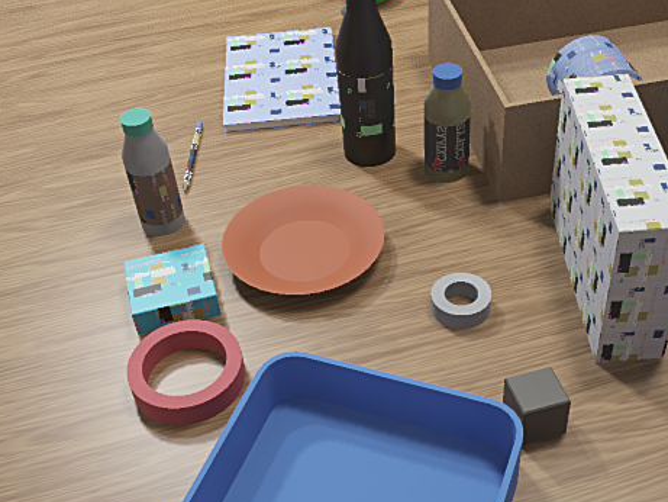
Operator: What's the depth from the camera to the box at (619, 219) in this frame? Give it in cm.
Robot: 72.1 centimeters
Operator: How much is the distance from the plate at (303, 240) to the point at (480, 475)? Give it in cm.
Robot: 33.0 centimeters
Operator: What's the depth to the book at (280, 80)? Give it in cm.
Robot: 117.6 centimeters
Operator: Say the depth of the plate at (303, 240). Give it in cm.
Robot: 96.1 centimeters
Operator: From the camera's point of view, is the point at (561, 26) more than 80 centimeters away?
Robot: yes
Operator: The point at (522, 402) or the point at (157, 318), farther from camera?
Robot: the point at (157, 318)
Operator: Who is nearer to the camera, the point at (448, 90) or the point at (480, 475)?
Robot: the point at (480, 475)
